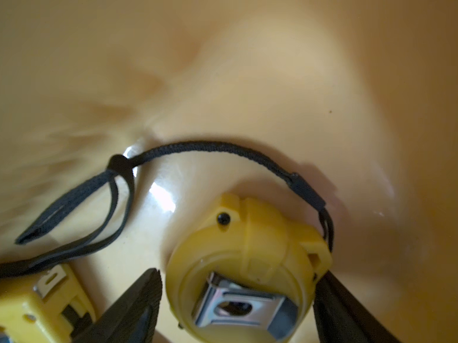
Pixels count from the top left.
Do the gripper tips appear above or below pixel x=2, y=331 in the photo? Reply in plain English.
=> In the photo, the gripper tips are above pixel x=2, y=331.
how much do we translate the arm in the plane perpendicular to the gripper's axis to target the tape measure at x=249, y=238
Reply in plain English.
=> Move 0.5 cm to the right and 3.8 cm up to align with the tape measure at x=249, y=238.
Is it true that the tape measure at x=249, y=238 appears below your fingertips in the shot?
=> No.
